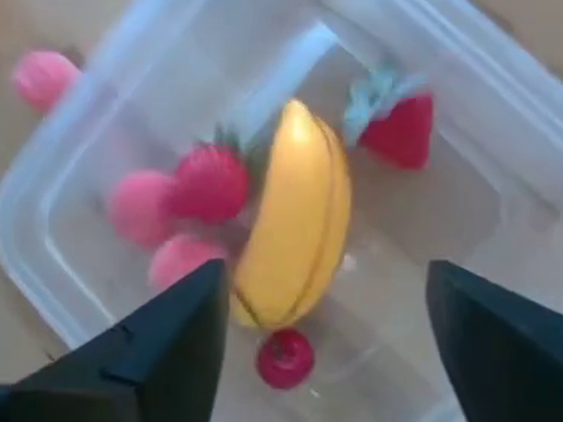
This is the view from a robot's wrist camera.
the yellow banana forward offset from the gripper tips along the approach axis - 8 centimetres
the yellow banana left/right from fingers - Left by 1 centimetre
